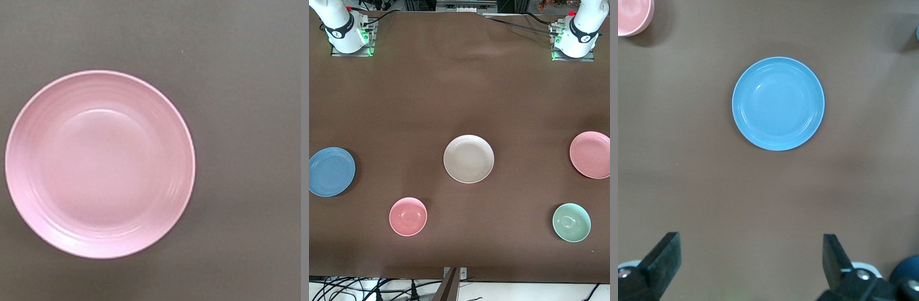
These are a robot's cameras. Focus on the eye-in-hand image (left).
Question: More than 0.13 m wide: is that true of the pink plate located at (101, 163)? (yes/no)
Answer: yes

